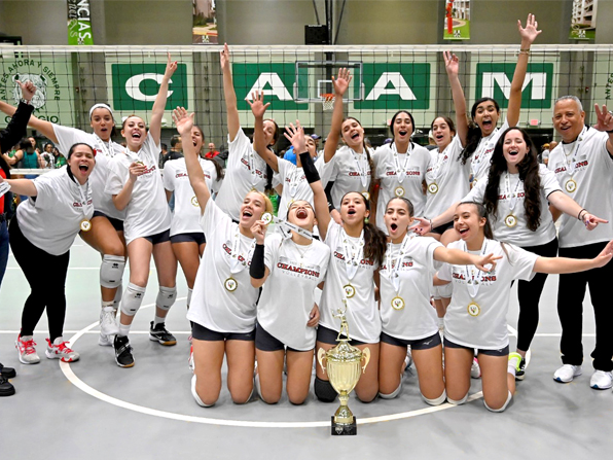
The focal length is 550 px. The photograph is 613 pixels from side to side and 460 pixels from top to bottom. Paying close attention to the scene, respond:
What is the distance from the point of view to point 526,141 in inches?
137

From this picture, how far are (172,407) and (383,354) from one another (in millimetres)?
1330

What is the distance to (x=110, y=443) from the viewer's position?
9.72ft

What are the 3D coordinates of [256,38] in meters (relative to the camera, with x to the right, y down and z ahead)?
(-1.58, -6.10, 17.68)

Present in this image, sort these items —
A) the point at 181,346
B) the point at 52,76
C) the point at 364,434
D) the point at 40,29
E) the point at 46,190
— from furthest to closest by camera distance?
the point at 40,29, the point at 52,76, the point at 181,346, the point at 46,190, the point at 364,434

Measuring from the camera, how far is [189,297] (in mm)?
4869

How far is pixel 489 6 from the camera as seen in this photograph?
17.3 m

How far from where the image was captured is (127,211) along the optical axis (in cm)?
435

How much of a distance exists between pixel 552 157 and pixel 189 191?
274cm

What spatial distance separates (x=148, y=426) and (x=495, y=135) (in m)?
3.02

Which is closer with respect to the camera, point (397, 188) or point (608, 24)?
point (397, 188)

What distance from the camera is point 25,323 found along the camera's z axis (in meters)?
4.20

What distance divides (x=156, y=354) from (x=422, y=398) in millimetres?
2145

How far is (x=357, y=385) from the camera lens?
11.1 feet

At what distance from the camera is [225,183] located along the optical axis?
4462 mm

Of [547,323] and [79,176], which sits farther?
[547,323]

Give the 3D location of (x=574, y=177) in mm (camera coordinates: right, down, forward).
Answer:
(1777, -348, 3587)

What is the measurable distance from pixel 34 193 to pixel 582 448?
3.63 m

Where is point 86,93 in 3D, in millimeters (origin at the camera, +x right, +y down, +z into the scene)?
(-6241, -3895, 15996)

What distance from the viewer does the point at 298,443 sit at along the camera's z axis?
2897 millimetres

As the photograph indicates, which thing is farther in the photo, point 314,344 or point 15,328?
point 15,328

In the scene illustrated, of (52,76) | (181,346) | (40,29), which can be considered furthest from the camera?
(40,29)

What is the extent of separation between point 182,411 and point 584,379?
2.69m
